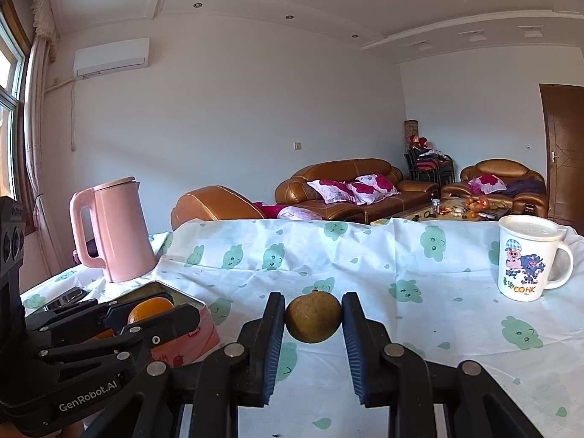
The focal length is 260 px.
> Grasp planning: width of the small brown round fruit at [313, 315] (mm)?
about 26 millimetres
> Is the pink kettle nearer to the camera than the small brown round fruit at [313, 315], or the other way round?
the small brown round fruit
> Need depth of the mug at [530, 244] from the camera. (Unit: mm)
about 230 millimetres
